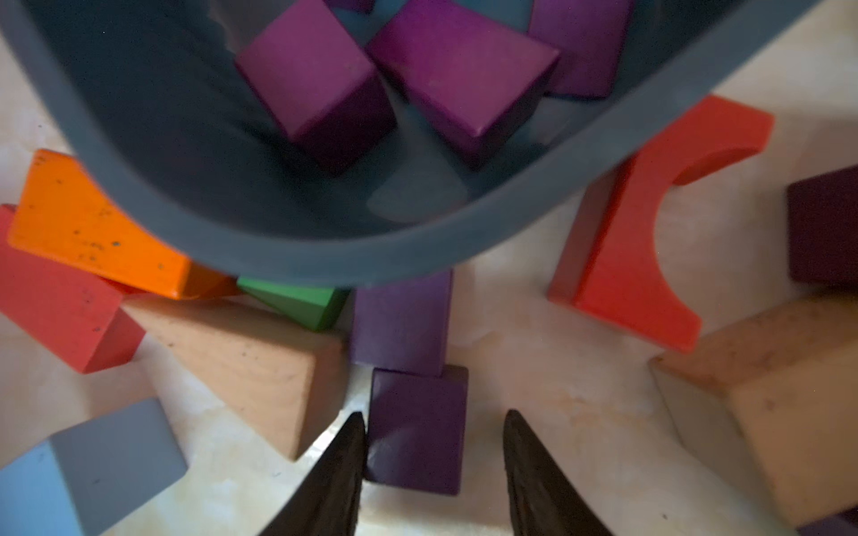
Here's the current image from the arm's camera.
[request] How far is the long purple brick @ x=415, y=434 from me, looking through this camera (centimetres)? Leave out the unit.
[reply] 8.6
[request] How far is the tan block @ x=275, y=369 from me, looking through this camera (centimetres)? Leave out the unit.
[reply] 7.7
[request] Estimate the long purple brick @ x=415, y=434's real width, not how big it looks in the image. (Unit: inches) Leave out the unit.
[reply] 1.1
